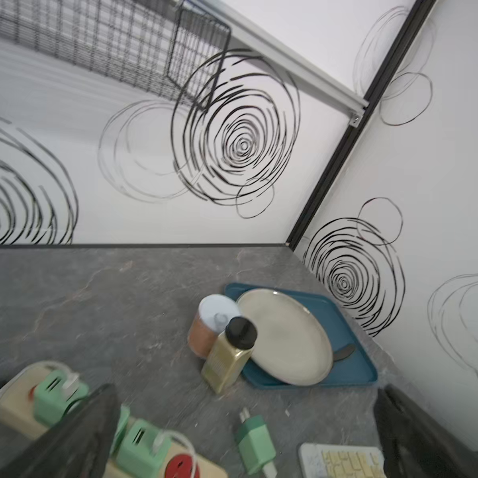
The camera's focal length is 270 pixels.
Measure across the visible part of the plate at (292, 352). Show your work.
Real span ≈ 19.5 cm
Edges: (275, 291), (300, 385)
Span in pixels = sqrt((300 - 275)^2 + (385 - 291)^2) = 97 px
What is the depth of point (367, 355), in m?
0.57
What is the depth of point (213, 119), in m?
0.54
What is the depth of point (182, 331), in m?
0.45
